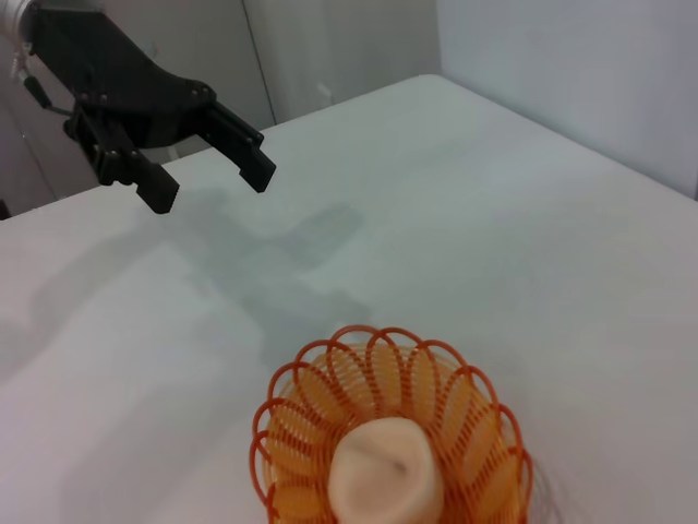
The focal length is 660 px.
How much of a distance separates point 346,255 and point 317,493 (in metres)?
0.249

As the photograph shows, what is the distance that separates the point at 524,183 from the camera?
0.619 m

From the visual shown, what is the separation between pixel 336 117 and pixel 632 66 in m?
0.350

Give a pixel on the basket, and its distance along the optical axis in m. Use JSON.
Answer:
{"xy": [476, 442], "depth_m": 0.353}

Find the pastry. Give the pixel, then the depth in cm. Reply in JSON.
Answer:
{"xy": [387, 471], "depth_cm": 33.0}

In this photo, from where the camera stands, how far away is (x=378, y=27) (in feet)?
3.717

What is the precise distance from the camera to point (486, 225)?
57.5 centimetres

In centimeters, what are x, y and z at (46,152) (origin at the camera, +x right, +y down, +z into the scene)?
(-76.2, -27.5, 164.1)

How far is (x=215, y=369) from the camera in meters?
0.479

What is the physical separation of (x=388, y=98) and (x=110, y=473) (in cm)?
56.2

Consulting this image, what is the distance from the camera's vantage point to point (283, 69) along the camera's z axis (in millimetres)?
1720

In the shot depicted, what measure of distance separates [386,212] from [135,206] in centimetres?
26.9

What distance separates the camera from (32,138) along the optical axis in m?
1.606

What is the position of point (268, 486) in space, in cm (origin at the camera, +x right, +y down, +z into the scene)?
(-4.4, 11.3, 33.7)

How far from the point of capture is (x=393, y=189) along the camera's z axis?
64.6cm

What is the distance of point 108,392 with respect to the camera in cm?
47.7

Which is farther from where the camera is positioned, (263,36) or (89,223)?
(263,36)

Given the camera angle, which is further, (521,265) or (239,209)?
(239,209)

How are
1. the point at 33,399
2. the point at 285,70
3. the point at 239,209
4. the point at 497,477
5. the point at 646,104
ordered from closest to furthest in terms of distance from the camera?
the point at 497,477
the point at 33,399
the point at 646,104
the point at 239,209
the point at 285,70
